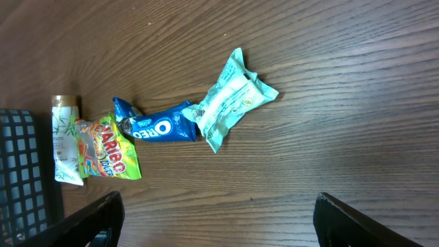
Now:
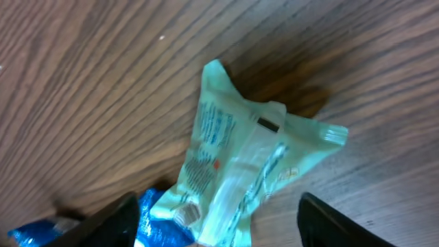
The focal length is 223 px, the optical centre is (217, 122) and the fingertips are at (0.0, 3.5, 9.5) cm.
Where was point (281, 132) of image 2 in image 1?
[250, 80]
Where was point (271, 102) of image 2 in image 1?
[253, 72]
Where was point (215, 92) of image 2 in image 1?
[234, 59]
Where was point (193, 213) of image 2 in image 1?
[201, 113]
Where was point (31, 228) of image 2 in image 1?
[122, 101]
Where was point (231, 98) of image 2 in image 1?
[239, 64]
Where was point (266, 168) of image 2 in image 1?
[239, 93]
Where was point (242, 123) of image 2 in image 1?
[237, 72]
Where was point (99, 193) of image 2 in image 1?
[159, 101]
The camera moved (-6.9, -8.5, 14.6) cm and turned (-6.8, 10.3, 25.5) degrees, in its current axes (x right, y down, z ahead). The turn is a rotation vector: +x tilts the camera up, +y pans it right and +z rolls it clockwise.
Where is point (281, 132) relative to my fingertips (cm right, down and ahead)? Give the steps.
Match in image 1: (250, 80)
Lens distortion: small
Corrected for the turn = (250, 80) rotated by (6.8, -10.3, -25.5) degrees = (184, 51)
Parallax in x = 184 - 281 = -97 px
Pixels from centre = 184 - 217 = -33 px
Depth = (focal length * move right - pixels from centre * move ahead) / parallax = (223 * (-6.9) - (-33) * 14.6) / (-97) = (-1538.7 - (-481.8)) / (-97) = -1056.9 / (-97) = 10.9 cm
Right of the camera = (x - centre x) * depth / focal length = (281 - 217) * 10.9 / 223 = 3.1 cm
Down from the camera = (y - centre y) * depth / focal length = (132 - 122) * 10.9 / 223 = 0.5 cm
From the fingertips = (right, down, depth) - fingertips = (3.1, 0.5, 10.9) - (0.0, 3.5, 9.5) = (3.1, -3.0, 1.4) cm
Between the fingers? no
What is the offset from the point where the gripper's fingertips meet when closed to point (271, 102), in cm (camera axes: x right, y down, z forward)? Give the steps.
Match in image 1: (253, 72)
Lens distortion: small
Corrected for the turn = (253, 72) rotated by (6.8, -10.3, -25.5) degrees = (183, 42)
Parallax in x = 183 - 271 = -88 px
Pixels from centre = 183 - 217 = -34 px
Depth = (focal length * move right - pixels from centre * move ahead) / parallax = (223 * (-6.9) - (-34) * 14.6) / (-88) = (-1538.7 - (-496.4)) / (-88) = -1042.3 / (-88) = 11.8 cm
Right of the camera = (x - centre x) * depth / focal length = (271 - 217) * 11.8 / 223 = 2.9 cm
Down from the camera = (y - centre y) * depth / focal length = (102 - 122) * 11.8 / 223 = -1.1 cm
From the fingertips = (right, down, depth) - fingertips = (2.9, -1.1, 11.8) - (0.0, 3.5, 9.5) = (2.9, -4.6, 2.3) cm
Between the fingers? no
